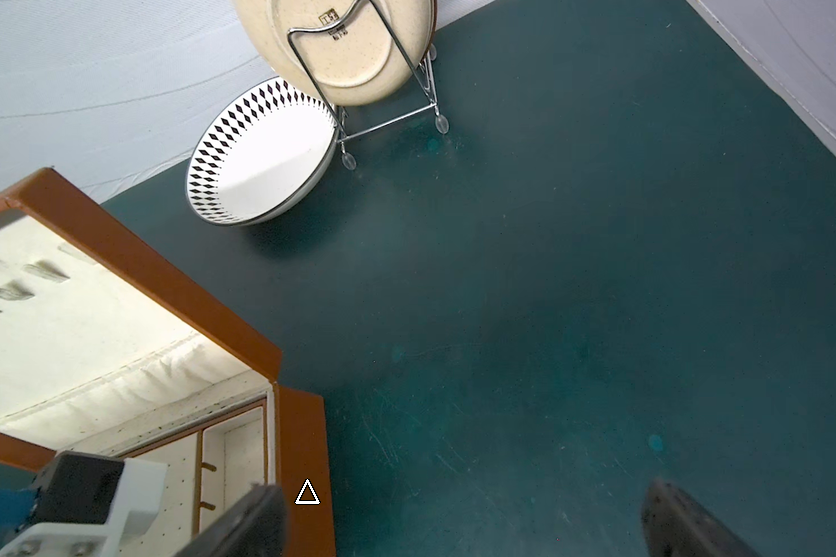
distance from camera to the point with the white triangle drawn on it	0.286 meters
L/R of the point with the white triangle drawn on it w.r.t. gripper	Left
